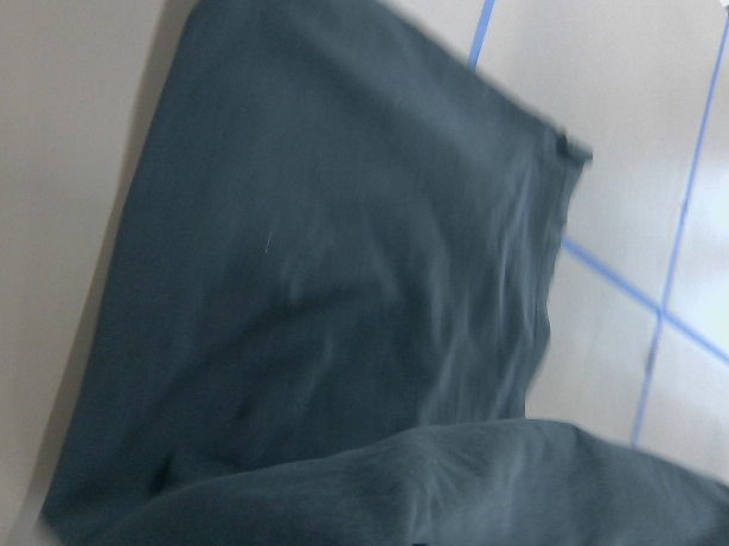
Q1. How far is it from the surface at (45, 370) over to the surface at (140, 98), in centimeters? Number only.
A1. 14.2

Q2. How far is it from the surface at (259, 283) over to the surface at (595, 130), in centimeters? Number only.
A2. 38.5

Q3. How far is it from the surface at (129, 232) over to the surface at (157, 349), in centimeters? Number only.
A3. 6.2

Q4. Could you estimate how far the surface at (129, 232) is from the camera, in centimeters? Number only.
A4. 27.9

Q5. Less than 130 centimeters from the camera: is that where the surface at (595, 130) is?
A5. yes

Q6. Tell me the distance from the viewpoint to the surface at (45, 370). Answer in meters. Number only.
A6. 0.265

